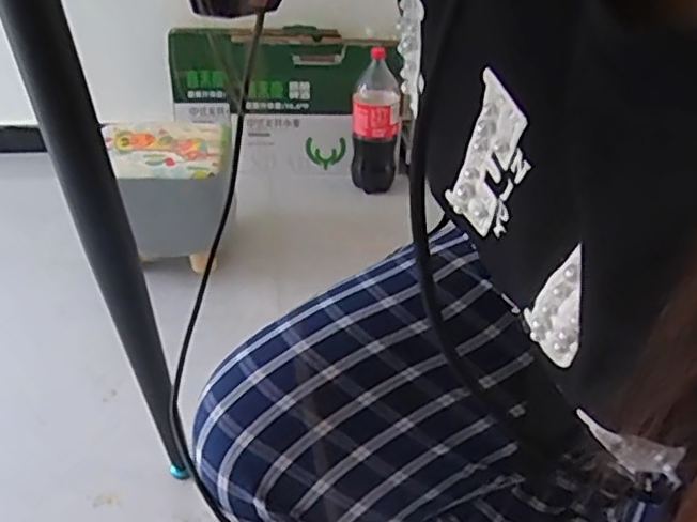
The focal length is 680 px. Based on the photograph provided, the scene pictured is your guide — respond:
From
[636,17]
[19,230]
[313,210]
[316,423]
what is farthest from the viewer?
[313,210]

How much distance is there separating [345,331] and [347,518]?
0.126 metres

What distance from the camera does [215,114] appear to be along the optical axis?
174.6 cm

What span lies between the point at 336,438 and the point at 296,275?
4.319 ft

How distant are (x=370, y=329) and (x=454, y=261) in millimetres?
95

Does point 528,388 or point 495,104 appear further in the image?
point 528,388

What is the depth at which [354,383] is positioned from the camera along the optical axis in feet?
1.521

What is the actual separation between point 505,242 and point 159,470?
0.713 m

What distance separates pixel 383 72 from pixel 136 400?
0.954m

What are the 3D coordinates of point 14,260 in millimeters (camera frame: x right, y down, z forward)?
(-746, -1, 1520)

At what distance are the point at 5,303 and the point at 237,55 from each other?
0.779m

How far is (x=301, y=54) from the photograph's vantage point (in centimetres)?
162.7

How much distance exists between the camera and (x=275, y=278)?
1.737m

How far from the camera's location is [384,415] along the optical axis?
18.15 inches

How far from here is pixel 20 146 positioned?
5.976 feet

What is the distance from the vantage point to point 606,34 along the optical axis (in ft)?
0.670

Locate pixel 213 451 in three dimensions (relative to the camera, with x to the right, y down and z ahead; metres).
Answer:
(-0.092, 0.130, 0.465)

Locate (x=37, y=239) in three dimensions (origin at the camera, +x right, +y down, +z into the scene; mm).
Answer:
(-714, -50, 1564)

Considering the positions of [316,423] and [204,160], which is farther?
[204,160]

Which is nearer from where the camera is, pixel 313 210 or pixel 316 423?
pixel 316 423

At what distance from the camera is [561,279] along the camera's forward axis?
0.279m

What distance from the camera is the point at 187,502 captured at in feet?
2.839

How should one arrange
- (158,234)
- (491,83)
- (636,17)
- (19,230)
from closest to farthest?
(636,17)
(491,83)
(158,234)
(19,230)
